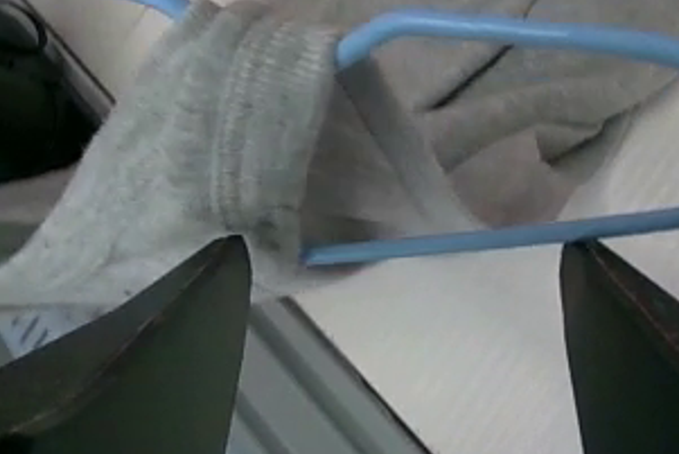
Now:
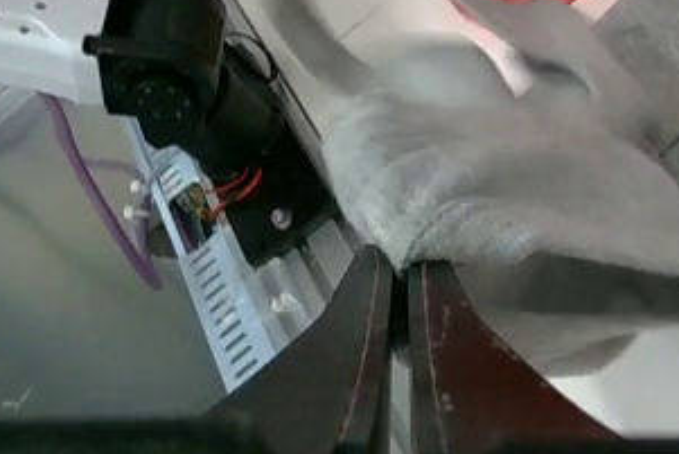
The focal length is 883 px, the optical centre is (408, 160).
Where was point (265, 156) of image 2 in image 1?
[54, 151]
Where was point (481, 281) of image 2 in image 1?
moved
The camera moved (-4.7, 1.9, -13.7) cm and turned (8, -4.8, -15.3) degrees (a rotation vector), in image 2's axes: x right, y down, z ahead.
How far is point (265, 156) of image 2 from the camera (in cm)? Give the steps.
Match in image 1: (54, 151)
Lens distortion: small
With the camera's turn undone = (54, 151) rotated by (-8, 4.8, 15.3) degrees = (134, 191)
Shift in x = 134 − 265 = -131 px
Pixels from centre = 134 − 408 = -274 px
Depth = (focal length × move right − pixels from centre × move ahead) / shift = (883 × (-4.7) − (-274) × (-13.7)) / (-131) = (-4150.1 − 3753.8) / (-131) = -7903.9 / (-131) = 60.3 cm
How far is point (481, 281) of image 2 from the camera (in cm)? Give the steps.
Match in image 1: it moved, so can't triangulate
Estimated depth ≈ 15.0 cm
